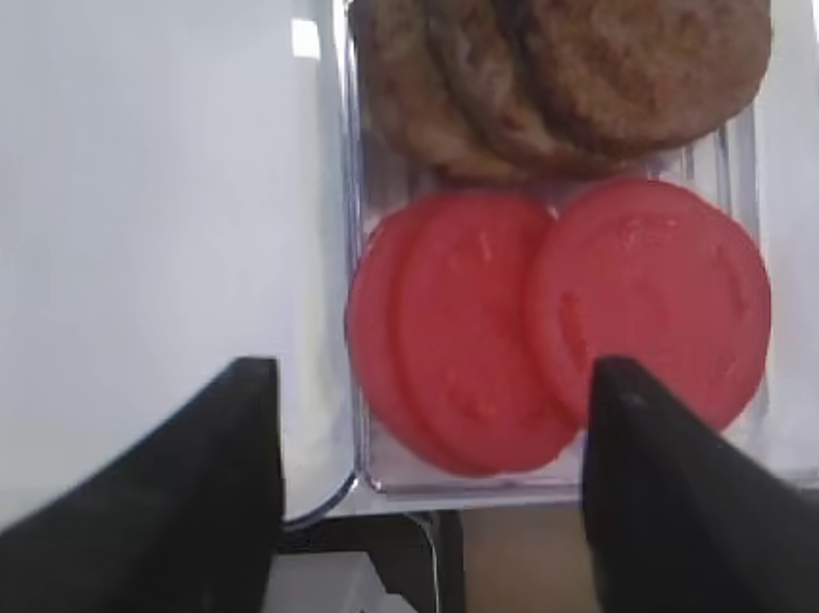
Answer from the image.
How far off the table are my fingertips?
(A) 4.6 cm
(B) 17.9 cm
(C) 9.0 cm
(B) 17.9 cm
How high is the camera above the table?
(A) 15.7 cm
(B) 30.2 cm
(B) 30.2 cm
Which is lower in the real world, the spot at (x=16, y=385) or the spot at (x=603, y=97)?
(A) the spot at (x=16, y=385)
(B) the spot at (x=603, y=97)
(A) the spot at (x=16, y=385)
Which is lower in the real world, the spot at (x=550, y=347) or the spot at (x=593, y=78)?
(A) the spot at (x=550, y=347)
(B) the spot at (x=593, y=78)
(A) the spot at (x=550, y=347)
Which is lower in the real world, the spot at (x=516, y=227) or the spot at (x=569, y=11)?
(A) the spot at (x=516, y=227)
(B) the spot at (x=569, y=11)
(A) the spot at (x=516, y=227)
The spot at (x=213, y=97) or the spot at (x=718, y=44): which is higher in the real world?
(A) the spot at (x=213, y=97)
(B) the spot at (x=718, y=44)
(B) the spot at (x=718, y=44)
